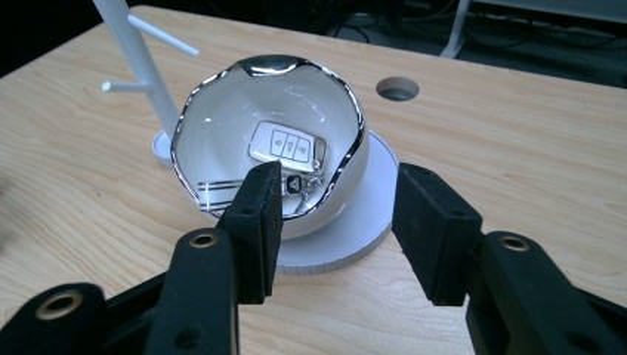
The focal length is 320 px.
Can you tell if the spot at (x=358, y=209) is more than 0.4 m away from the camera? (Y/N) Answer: N
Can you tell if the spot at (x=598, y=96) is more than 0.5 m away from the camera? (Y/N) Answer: N
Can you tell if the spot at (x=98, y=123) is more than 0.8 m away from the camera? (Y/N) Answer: N
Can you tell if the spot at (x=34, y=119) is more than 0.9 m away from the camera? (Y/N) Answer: N
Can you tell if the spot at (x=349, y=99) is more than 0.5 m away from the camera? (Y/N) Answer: N
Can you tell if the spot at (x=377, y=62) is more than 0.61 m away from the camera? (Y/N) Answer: N
